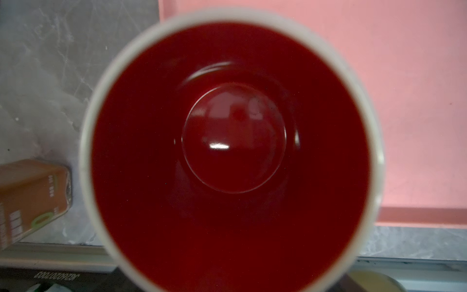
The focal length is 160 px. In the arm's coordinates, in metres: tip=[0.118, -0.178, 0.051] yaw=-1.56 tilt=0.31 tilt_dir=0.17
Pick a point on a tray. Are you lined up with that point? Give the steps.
Tray: at (401, 41)
Where the gripper would land: (228, 200)
Gap right in the picture ~ 0.112 m
Gap up in the picture ~ 0.109 m
Picture right, in the arm's axes = (cos(yaw), sin(yaw)) = (cos(-1.56), sin(-1.56)) = (0.011, -1.000)
Picture up, in the arm's axes = (-sin(yaw), cos(yaw)) = (1.000, 0.011)
Move = gap right * picture right + gap up * picture up = 0.112 * (0.011, -1.000) + 0.109 * (1.000, 0.011) = (0.110, -0.111) m
Target = tip + move = (0.118, -0.178) + (0.110, -0.111) = (0.228, -0.289) m
Distance to move = sqrt(0.110**2 + (-0.111)**2) = 0.156 m
Lined up (within 0.02 m)? 0.156 >= 0.02, so no
